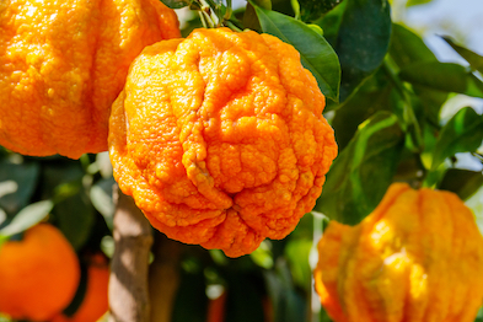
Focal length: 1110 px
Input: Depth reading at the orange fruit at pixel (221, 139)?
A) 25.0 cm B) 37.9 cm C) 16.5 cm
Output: B) 37.9 cm
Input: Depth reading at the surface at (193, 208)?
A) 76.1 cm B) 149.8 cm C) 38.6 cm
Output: C) 38.6 cm
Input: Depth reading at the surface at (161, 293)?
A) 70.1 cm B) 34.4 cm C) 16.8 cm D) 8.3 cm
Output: A) 70.1 cm
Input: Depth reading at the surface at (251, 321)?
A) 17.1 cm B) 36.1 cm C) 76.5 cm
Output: C) 76.5 cm
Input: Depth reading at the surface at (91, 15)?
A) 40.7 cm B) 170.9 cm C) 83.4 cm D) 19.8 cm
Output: A) 40.7 cm
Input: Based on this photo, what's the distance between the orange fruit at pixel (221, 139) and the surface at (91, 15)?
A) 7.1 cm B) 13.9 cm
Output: A) 7.1 cm
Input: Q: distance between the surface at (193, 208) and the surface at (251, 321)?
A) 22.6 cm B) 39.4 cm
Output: B) 39.4 cm
